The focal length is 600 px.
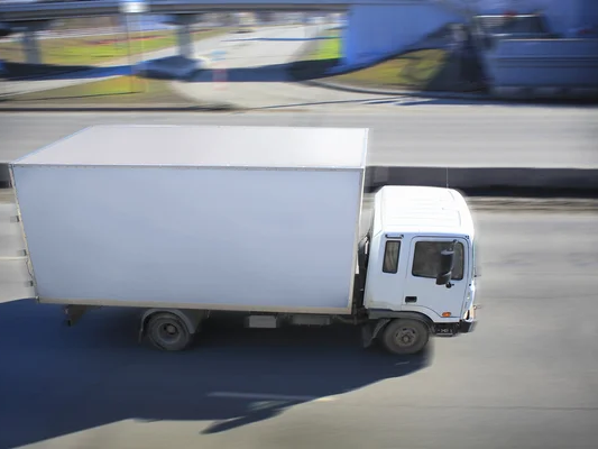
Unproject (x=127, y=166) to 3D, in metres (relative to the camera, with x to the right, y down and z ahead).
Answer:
(-1.84, -0.62, 6.47)

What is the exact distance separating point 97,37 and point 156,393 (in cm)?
5713

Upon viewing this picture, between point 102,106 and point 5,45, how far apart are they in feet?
97.5

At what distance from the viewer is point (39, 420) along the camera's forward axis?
6278mm

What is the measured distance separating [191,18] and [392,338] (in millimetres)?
43752

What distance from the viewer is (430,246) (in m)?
6.63

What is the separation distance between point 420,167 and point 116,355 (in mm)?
8296

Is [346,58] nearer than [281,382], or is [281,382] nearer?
[281,382]

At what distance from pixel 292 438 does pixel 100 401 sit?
86.5 inches

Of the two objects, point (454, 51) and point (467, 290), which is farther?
point (454, 51)

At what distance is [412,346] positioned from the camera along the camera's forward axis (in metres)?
7.27

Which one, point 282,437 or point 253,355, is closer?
point 282,437

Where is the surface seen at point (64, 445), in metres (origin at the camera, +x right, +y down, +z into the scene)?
(-2.30, 2.17, 5.93)

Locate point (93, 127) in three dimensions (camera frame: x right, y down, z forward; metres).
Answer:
(-2.92, -1.38, 8.58)

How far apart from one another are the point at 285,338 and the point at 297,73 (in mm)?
34802

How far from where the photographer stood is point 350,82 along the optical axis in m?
34.3

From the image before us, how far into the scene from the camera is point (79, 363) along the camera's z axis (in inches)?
288

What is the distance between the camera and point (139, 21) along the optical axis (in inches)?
2051

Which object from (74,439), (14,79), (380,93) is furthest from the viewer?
(14,79)

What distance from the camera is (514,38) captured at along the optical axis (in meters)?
31.4

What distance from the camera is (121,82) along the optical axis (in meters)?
35.6

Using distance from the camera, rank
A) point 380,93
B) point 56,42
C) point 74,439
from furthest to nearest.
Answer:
point 56,42 → point 380,93 → point 74,439

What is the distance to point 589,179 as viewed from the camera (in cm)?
1315
